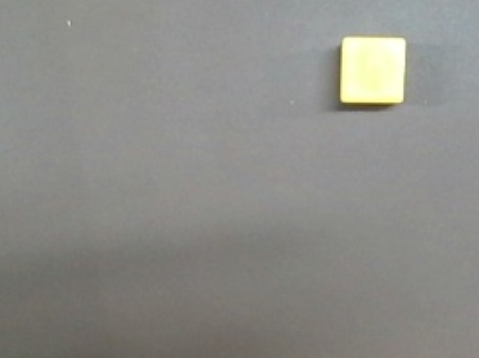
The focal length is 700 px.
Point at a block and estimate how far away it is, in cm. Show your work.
Position in the image: (373, 71)
Edges: (371, 36), (371, 107)
Apparent size = 107 - 36 = 71 px
Actual size ≈ 5.4 cm
Distance = focal length · actual size / apparent size = 700 · 5.4 / 71 = 53.2 cm
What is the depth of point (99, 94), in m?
0.60
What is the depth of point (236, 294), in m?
0.64
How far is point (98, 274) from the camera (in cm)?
63.6
